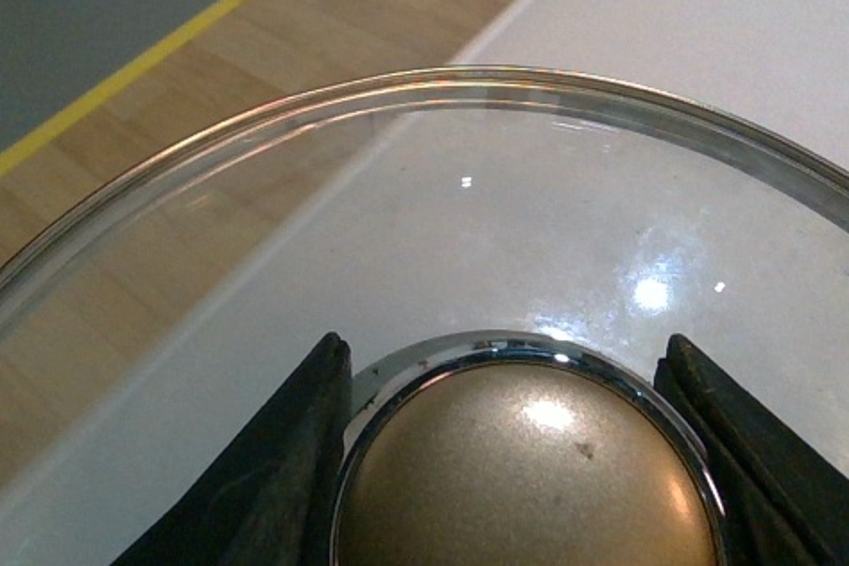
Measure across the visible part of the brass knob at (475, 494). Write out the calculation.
True size ≈ 3.9 cm
Edge pixels: (344, 494), (703, 494)
Apparent size = 703 - 344 = 359 px
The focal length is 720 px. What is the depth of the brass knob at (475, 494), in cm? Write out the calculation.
Distance = focal length * true size / apparent size = 720 * 3.9 / 359 = 7.8 cm
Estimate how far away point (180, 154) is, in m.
0.167
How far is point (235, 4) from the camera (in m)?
1.720
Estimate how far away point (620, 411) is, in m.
0.082
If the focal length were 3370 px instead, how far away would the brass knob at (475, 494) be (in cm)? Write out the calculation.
Distance = focal length * true size / apparent size = 3370 * 3.9 / 359 = 36.6 cm
